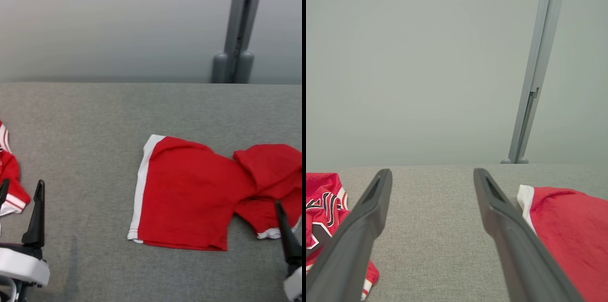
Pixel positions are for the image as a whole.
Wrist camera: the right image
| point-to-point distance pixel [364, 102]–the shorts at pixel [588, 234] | 66cm. |
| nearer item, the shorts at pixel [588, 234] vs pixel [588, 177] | The shorts at pixel [588, 234]. |
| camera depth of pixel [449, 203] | 34cm. |
